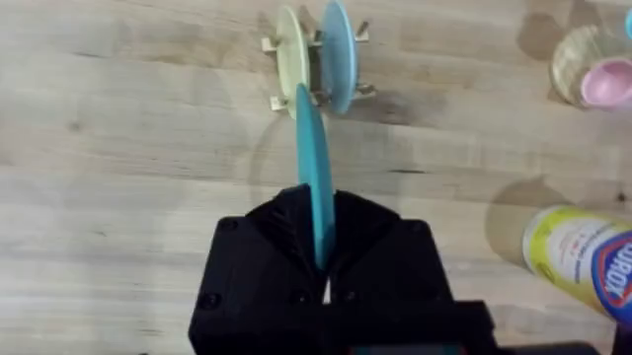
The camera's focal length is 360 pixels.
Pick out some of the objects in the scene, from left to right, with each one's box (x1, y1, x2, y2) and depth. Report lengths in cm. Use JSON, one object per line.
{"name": "round wooden object", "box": [276, 6, 310, 119], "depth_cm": 37.2}
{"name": "light blue plate", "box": [321, 0, 357, 113], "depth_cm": 36.8}
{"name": "yellow Clorox wipes canister", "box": [522, 205, 632, 324], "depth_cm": 38.7}
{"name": "pink cup", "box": [581, 58, 632, 108], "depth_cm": 42.9}

